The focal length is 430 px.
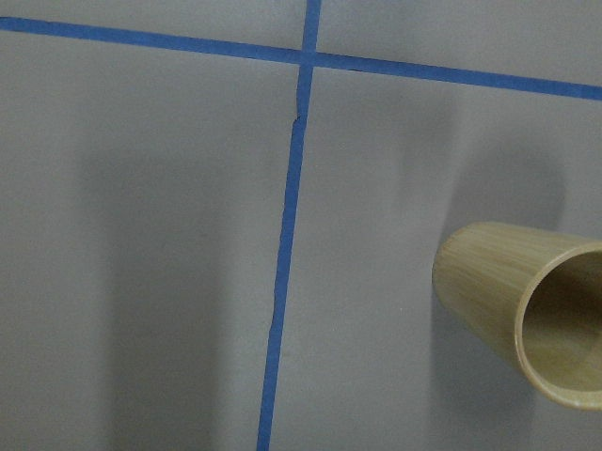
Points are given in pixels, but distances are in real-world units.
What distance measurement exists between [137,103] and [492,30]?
0.263 meters

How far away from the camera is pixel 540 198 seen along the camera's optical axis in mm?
328

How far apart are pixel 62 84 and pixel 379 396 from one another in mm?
336

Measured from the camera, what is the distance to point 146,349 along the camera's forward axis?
0.337 meters

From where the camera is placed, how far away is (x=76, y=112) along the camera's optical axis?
31.7 centimetres

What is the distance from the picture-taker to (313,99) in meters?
0.319

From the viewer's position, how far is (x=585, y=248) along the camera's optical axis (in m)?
0.203

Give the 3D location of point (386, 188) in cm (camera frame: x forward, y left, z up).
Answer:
(32.6, -6.3, 2.7)

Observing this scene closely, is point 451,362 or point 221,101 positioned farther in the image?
point 451,362

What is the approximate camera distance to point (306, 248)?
330 mm

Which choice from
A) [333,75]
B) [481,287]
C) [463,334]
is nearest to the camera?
[481,287]

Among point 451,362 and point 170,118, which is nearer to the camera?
point 170,118

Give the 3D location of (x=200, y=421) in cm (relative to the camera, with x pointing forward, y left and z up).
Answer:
(34.4, 8.0, -15.6)

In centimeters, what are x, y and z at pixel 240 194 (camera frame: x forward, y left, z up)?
(32.5, 4.6, 2.2)

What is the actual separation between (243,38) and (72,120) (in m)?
0.138

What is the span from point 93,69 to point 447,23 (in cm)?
25.8

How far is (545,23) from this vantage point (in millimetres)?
315

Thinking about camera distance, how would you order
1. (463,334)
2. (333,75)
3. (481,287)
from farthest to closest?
1. (463,334)
2. (333,75)
3. (481,287)

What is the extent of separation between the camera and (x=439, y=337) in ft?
1.112

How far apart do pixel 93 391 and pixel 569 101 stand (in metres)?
0.425

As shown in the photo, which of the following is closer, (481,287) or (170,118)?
(481,287)

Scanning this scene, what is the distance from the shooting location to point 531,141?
32.4 cm

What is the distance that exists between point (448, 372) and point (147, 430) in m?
0.242
